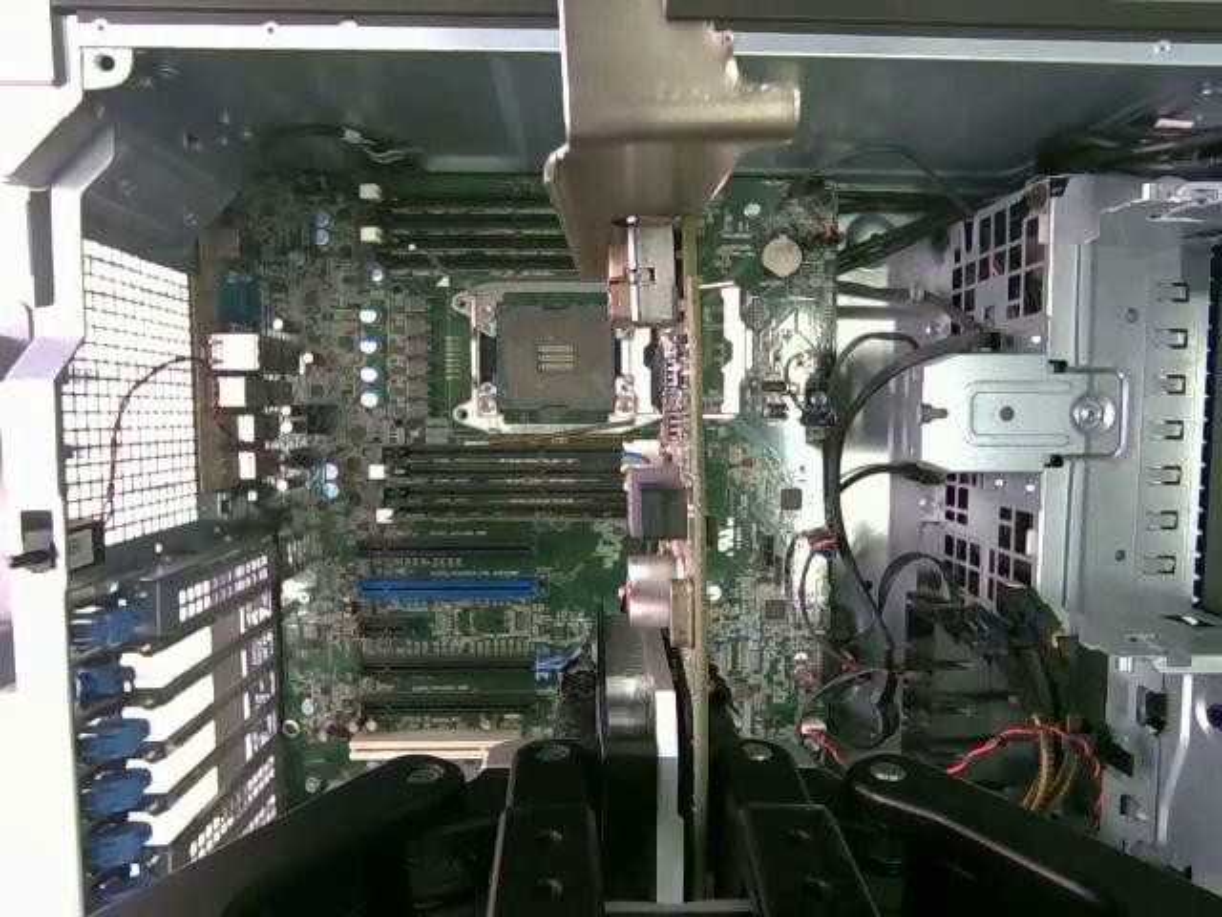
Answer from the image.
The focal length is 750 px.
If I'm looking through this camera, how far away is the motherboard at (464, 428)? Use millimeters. I'd say 381 millimeters.
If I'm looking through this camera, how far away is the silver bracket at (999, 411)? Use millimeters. I'd say 308 millimeters.
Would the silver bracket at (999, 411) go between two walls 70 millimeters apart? yes
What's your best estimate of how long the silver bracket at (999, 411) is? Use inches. Roughly 3.3 inches.
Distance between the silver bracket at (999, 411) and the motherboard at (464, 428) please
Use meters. It comes to 0.245 meters.
